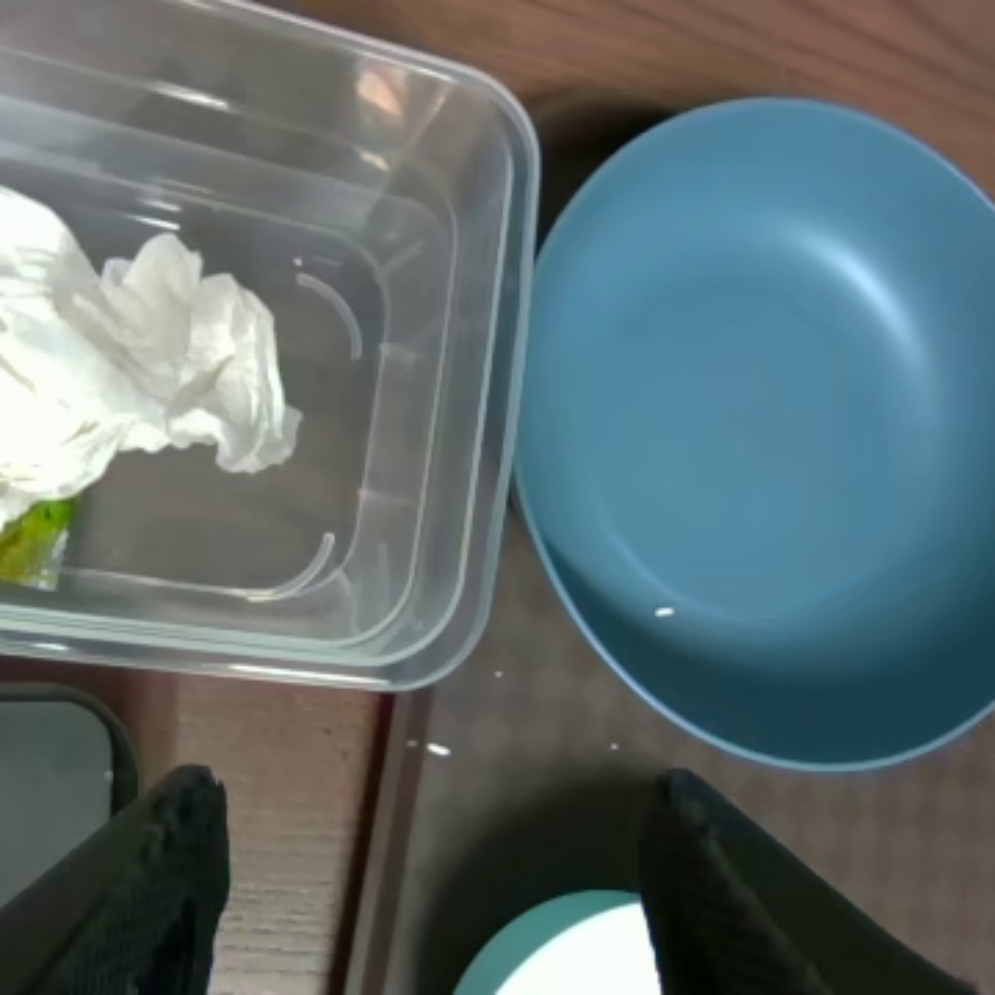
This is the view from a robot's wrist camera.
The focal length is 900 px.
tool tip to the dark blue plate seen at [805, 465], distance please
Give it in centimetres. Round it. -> 26cm
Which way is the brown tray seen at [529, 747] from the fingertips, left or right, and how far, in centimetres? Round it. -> 3cm right
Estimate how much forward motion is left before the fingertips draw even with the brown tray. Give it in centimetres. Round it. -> 15cm
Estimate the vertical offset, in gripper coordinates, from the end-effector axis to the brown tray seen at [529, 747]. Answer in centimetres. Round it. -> 12cm down
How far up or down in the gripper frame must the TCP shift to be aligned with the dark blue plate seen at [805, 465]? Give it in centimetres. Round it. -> 6cm down
